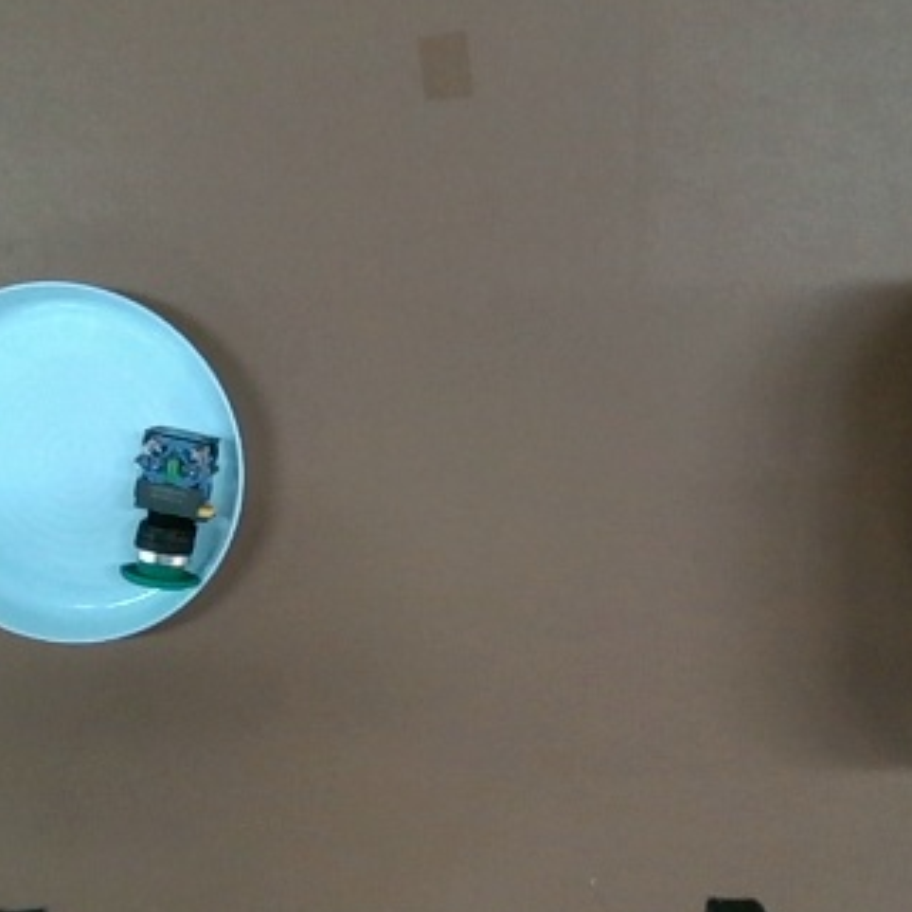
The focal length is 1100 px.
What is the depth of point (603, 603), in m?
0.575
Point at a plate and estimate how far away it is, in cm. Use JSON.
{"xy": [26, 402], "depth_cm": 56.2}
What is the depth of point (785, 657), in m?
0.576
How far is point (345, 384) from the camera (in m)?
0.559
